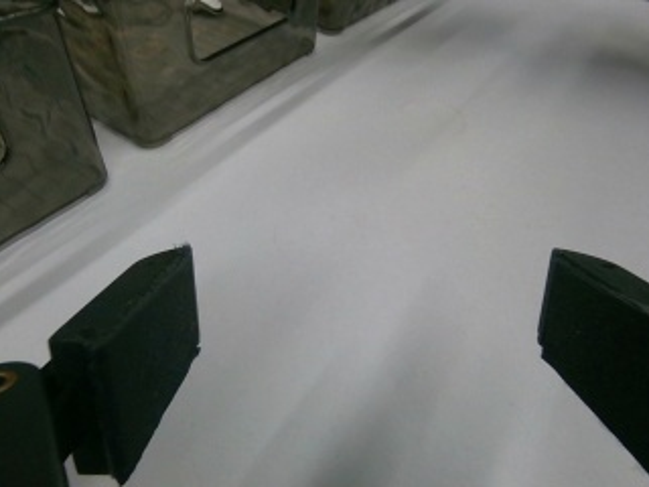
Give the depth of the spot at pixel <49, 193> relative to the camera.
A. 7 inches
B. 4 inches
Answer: A.
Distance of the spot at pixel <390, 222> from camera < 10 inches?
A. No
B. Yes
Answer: B.
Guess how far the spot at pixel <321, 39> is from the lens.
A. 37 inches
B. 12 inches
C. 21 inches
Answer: B.
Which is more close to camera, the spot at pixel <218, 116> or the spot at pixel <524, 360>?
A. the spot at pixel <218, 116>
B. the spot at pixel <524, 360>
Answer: B.
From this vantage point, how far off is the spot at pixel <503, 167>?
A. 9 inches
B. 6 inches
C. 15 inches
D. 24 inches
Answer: A.
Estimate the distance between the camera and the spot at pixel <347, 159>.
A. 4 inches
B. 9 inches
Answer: B.
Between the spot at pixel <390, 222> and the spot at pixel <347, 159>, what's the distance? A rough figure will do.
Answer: 2 inches
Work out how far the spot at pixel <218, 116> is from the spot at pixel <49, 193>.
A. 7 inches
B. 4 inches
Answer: B.
